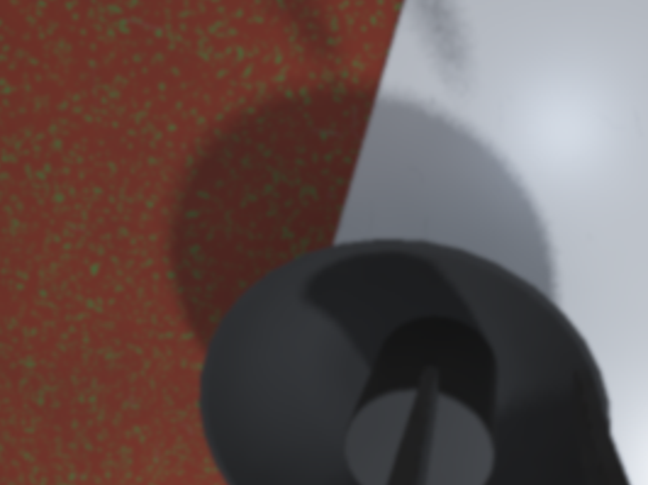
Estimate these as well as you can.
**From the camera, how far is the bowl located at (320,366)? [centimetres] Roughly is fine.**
25 centimetres

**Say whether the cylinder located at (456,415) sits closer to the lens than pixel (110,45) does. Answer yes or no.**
yes

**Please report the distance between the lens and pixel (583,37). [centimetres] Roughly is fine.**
18 centimetres

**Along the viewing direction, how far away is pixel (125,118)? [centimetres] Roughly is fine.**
24 centimetres

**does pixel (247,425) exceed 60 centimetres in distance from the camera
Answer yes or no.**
no

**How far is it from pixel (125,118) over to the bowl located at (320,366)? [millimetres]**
121 millimetres

